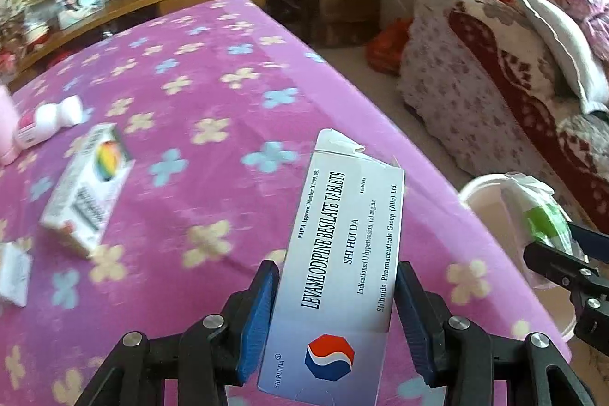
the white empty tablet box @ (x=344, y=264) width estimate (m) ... 0.044
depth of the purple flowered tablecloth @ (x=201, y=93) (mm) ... 286
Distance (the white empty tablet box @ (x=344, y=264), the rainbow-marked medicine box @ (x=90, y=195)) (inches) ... 7.9
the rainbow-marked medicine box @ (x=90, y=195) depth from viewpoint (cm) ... 15.8
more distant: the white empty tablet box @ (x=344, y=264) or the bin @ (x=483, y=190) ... bin
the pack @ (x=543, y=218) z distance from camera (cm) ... 14.5
